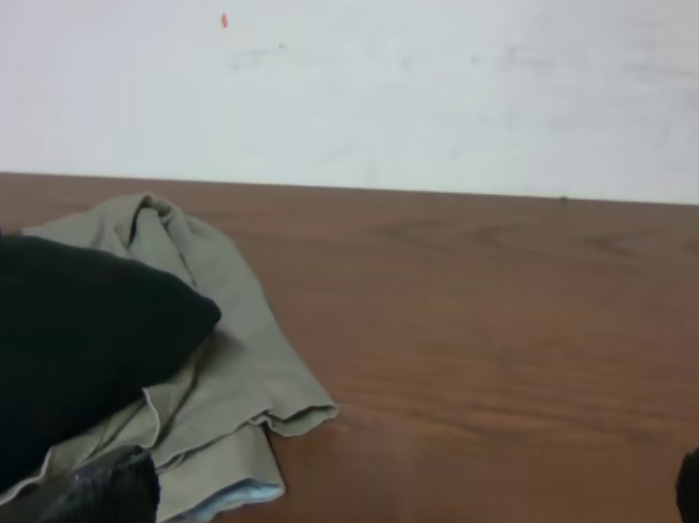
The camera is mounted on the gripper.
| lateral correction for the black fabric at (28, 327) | Left 17 cm |
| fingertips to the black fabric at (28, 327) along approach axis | 13 cm |
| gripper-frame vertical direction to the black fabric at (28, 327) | Down |
